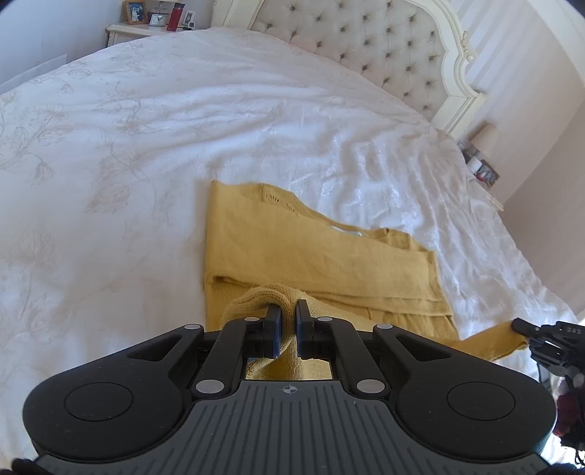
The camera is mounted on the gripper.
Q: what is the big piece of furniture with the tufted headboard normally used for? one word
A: Sleeping
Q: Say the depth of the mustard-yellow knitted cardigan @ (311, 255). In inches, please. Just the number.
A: 14.2
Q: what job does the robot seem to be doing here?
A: It seems to be folding or spreading out a garment.
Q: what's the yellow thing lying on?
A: It's lying on the white bedspread.
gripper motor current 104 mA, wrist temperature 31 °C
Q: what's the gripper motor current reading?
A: The gripper motor current is 104 mA.
